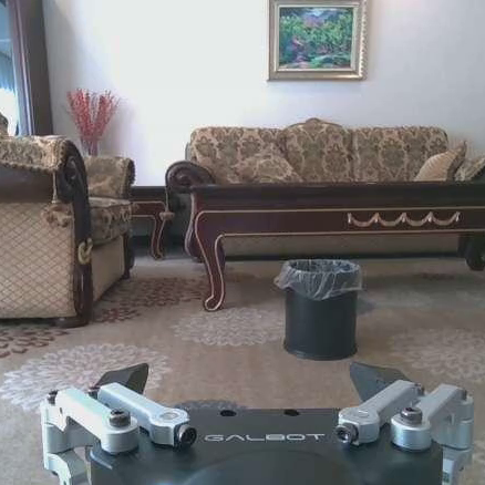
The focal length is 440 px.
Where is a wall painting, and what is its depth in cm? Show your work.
Location: (317, 41)
Opposite edges: (269, 40), (365, 40)
Size in the image = 365 - 269 = 96 px
Real size ≈ 78.2 cm
Depth = focal length * real size / size in the image = 440 * 78.2 / 96 = 358.4 cm
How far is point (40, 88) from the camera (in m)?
3.331
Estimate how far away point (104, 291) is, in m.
1.926
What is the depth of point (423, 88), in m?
3.606
